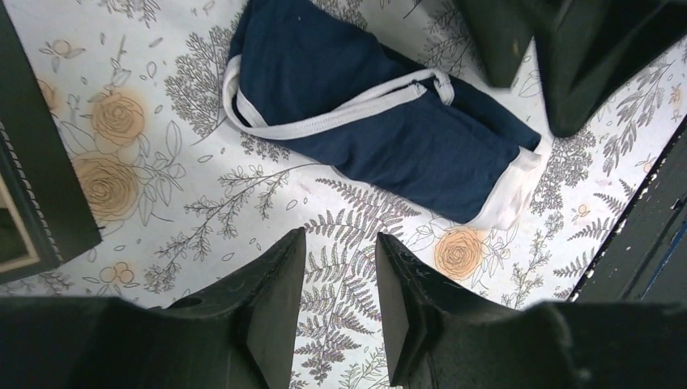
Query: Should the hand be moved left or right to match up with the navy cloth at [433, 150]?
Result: right
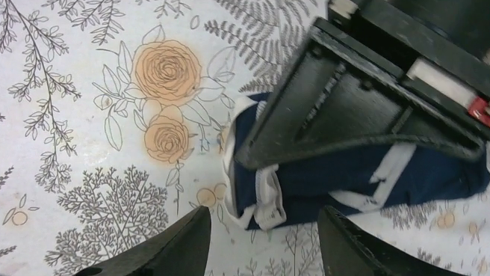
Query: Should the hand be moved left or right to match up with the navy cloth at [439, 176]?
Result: right
